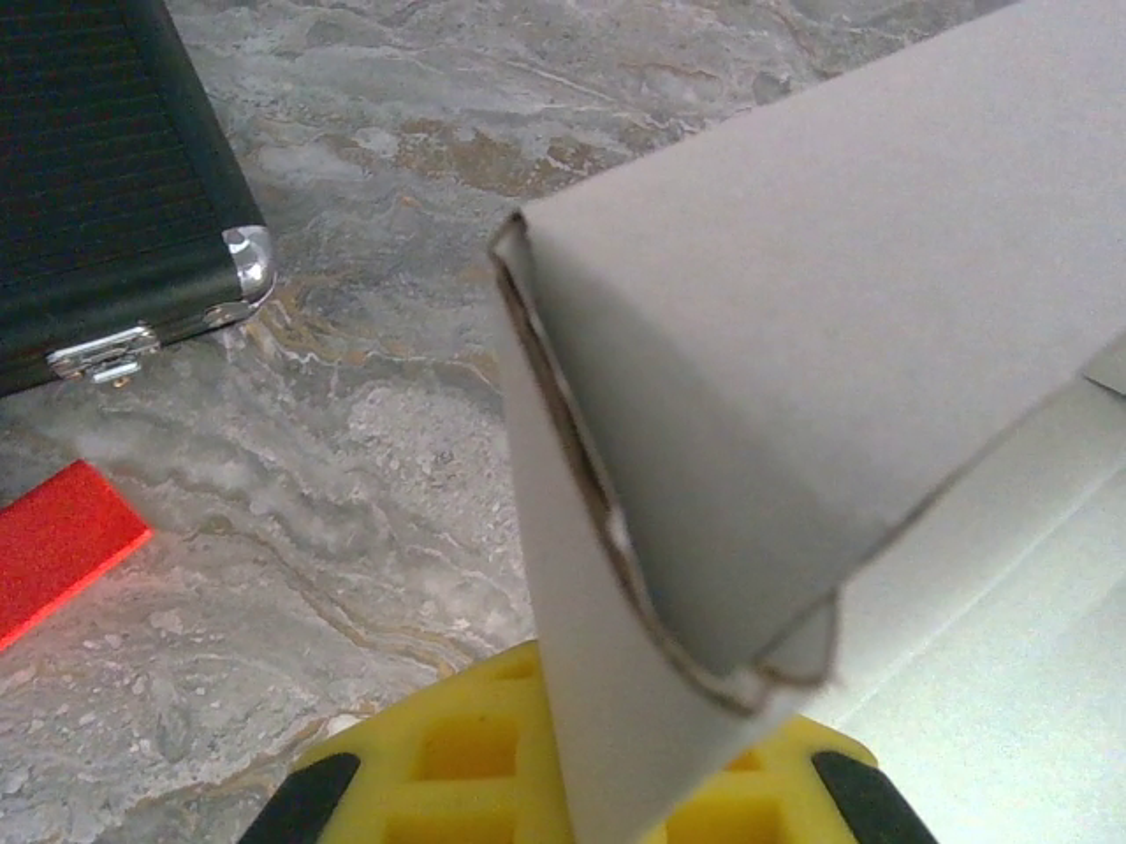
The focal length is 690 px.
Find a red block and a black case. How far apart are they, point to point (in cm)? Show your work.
Red block: pixel (73, 528), depth ~ 19.6 cm
Black case: pixel (134, 238), depth ~ 18.1 cm
Gap in the image plane ~ 8.4 cm
Depth gap = 19.6 - 18.1 = 1.5 cm
Straight-line distance = sqrt(gap in the image plane**2 + depth gap**2) = sqrt(8.4**2 + 1.5**2) = 8.5 cm
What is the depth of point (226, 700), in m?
0.23
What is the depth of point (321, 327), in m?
0.27
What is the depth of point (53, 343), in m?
0.18
